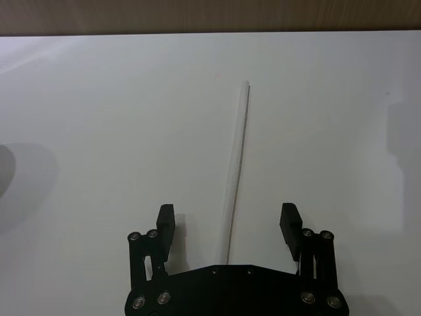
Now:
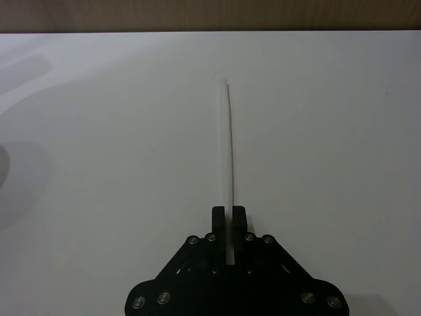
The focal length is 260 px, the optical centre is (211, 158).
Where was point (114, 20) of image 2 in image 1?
[116, 22]
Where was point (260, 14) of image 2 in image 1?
[261, 15]
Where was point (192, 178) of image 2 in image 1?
[198, 178]
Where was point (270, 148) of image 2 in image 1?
[274, 147]
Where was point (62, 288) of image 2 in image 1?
[70, 287]
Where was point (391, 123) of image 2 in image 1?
[394, 122]
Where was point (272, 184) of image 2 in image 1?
[277, 182]
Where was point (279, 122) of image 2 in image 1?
[283, 121]
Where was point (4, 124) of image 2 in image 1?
[8, 126]
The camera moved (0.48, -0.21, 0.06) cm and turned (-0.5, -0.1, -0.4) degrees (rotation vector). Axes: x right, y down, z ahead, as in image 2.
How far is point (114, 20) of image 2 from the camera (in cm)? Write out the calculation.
Same point in image 1: (116, 22)
Lens distortion: small
Corrected for the turn = (116, 22) rotated by (0.5, 0.1, 0.4) degrees = (117, 19)
Parallax in x = 117 - 114 = 3 px, too small to triangulate
Depth ~ 34.8 cm
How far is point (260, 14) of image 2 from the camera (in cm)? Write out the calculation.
Same point in image 1: (261, 15)
Lens distortion: small
Corrected for the turn = (261, 15) rotated by (0.5, 0.1, 0.4) degrees = (263, 12)
Parallax in x = 263 - 260 = 3 px, too small to triangulate
Depth ~ 33.1 cm
